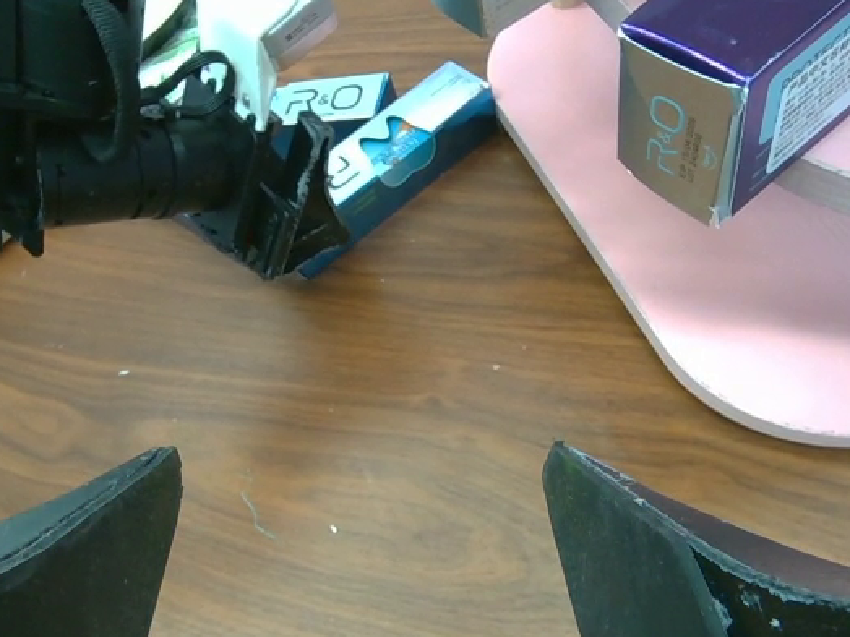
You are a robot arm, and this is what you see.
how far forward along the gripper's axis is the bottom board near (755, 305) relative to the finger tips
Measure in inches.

6.5

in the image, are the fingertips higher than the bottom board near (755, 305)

no

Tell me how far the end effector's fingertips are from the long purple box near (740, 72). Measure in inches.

4.9

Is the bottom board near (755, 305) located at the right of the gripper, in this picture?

yes

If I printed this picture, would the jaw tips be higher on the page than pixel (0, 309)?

no

